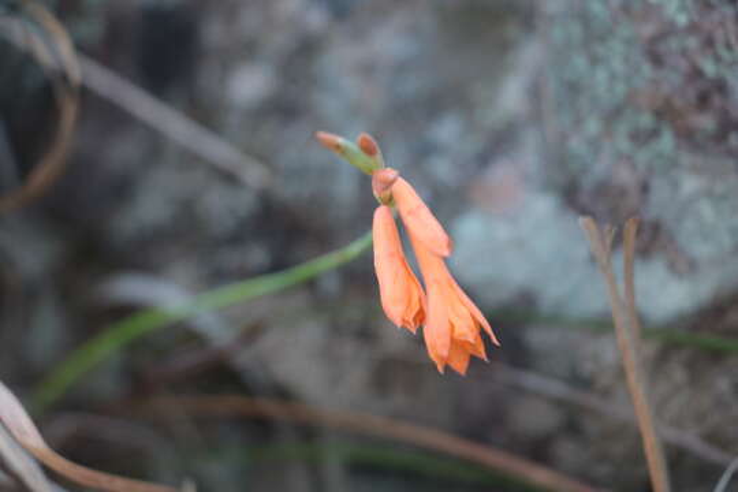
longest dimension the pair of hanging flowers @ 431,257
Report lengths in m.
0.047 metres.
